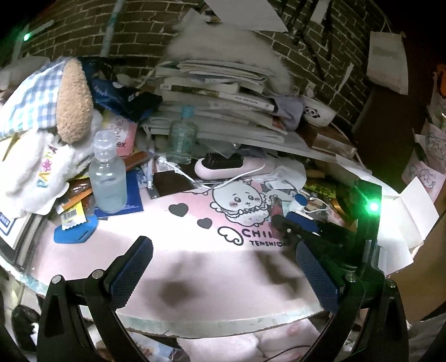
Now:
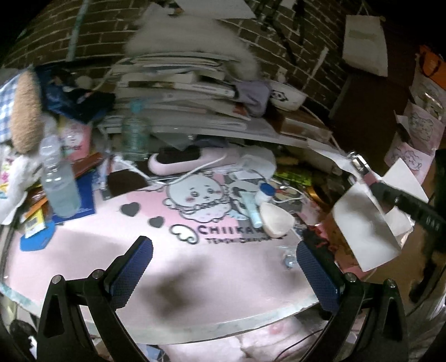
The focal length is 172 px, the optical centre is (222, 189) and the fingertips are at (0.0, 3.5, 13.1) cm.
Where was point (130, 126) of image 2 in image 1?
[177, 129]
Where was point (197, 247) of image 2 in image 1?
[241, 248]
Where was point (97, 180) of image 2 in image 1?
[142, 179]
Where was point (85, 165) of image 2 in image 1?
[130, 162]
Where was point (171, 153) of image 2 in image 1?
[217, 160]
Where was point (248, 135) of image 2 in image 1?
[284, 148]
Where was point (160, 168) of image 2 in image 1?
[206, 173]
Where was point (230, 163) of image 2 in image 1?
[266, 173]
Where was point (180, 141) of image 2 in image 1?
[223, 148]
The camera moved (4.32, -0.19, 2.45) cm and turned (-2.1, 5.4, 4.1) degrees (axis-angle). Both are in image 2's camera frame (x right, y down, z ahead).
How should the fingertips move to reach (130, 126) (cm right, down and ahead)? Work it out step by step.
Match in image 1: (177, 129)
Lens distortion: too large to triangulate
Depth ~ 24.2 cm
Right of the camera ~ -15.4 cm
Down from the camera ~ -10.6 cm
From the fingertips = (right, down, depth) - fingertips = (-15.4, -10.6, 24.2) - (0.0, 3.5, 13.1) = (-15.4, -14.1, 11.1) cm
Between the fingers? no
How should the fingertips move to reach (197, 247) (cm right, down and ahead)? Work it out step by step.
Match in image 1: (241, 248)
Lens distortion: too large to triangulate
Depth ~ 20.9 cm
Right of the camera ~ -3.2 cm
Down from the camera ~ 7.3 cm
From the fingertips = (right, down, depth) - fingertips = (-3.2, 7.3, 20.9) - (0.0, 3.5, 13.1) = (-3.2, 3.8, 7.8) cm
Between the fingers? no
